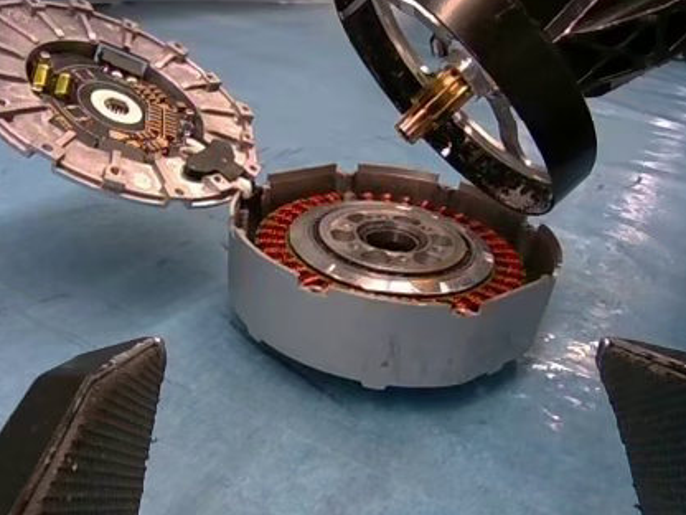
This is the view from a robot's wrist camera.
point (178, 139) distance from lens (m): 0.205
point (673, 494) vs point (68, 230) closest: point (673, 494)
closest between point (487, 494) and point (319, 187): point (487, 494)
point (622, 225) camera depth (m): 0.313
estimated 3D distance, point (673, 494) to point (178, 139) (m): 0.169
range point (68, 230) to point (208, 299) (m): 0.065
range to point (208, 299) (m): 0.200
